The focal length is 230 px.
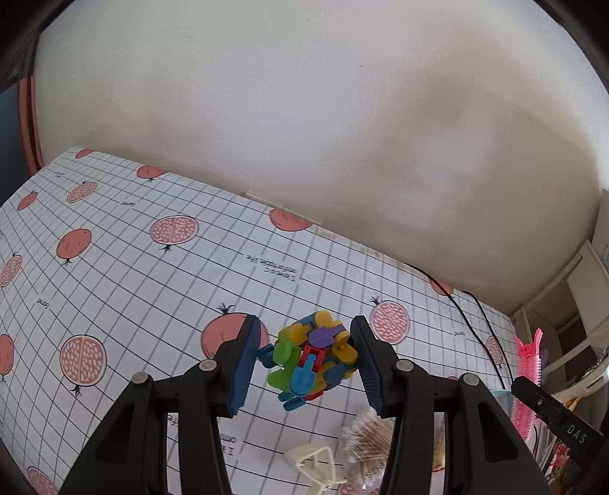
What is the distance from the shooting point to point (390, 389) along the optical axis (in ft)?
0.214

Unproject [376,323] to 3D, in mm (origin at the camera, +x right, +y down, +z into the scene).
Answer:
(97, 80, 287)

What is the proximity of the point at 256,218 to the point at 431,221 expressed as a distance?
316mm

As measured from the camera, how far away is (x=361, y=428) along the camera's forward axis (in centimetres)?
16.9

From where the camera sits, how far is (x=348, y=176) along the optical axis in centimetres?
38.2

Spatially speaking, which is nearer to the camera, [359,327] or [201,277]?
[359,327]

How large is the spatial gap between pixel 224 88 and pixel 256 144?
0.425ft

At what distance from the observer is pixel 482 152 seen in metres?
0.266

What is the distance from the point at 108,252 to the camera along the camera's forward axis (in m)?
0.237

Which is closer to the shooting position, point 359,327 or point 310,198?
point 359,327

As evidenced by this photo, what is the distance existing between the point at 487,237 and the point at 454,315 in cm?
18.5

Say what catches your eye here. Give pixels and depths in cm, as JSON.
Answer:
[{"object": "knobbly multicoloured plastic ball", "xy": [313, 356], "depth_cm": 8.9}, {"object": "desk", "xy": [126, 282], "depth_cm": 22.4}]

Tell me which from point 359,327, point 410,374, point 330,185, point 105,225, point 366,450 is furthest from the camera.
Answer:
point 330,185

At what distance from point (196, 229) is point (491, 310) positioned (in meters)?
0.577

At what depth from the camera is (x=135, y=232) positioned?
10.68 inches

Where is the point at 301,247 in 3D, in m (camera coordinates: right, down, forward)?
(-0.002, -0.021, 0.336)

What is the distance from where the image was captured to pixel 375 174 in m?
0.366

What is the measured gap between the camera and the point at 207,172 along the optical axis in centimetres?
44.3
